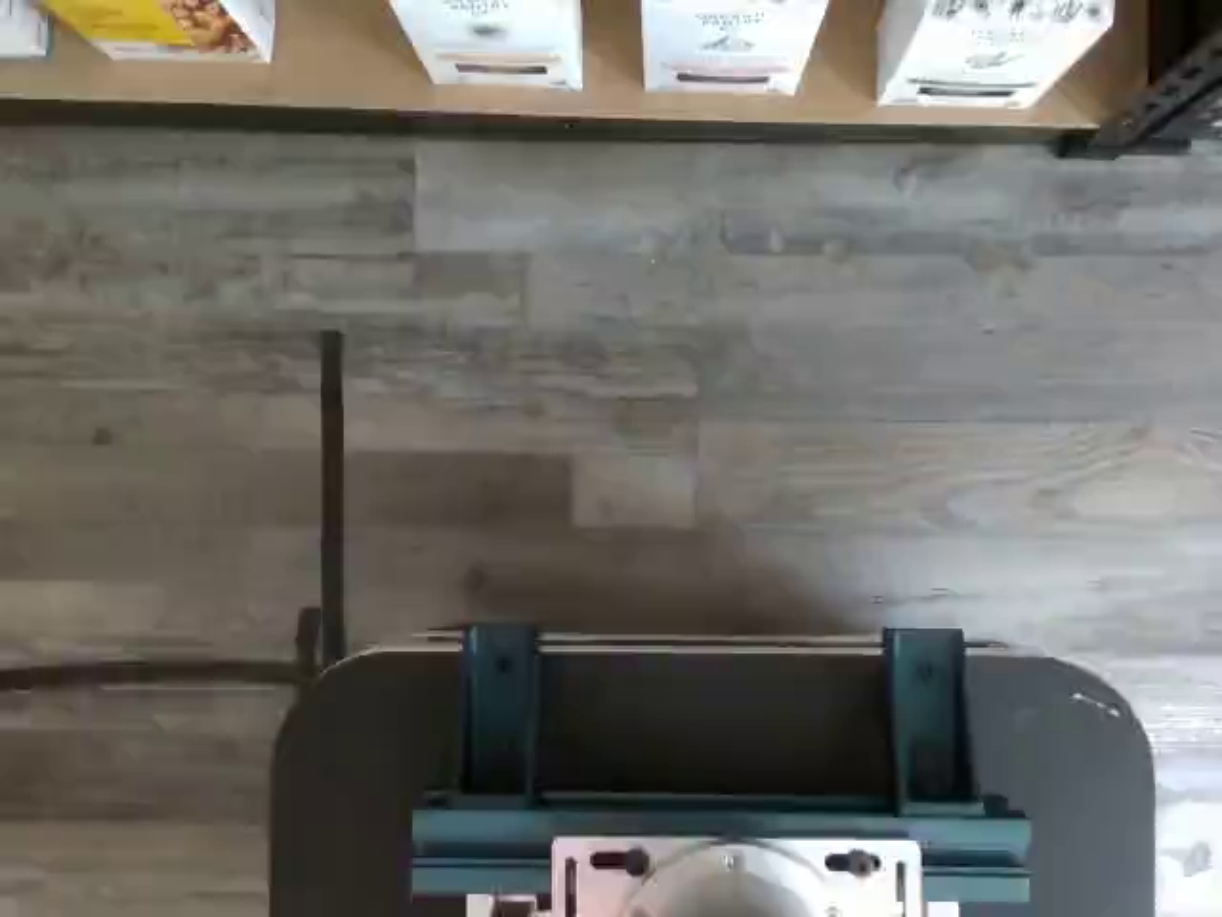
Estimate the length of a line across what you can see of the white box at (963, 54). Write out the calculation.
True span ≈ 15.0 cm
Edge pixels: (879, 54), (1083, 54)
Span in the image = 1083 − 879 = 204 px
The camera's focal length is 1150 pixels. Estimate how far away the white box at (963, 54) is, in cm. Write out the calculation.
Depth = focal length × true span / span in the image = 1150 × 15.0 / 204 = 84.6 cm
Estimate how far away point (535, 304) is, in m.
0.999
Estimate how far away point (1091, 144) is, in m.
0.953
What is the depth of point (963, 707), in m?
0.627
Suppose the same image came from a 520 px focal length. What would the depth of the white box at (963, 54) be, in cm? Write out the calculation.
Depth = focal length × true span / span in the image = 520 × 15.0 / 204 = 38.2 cm
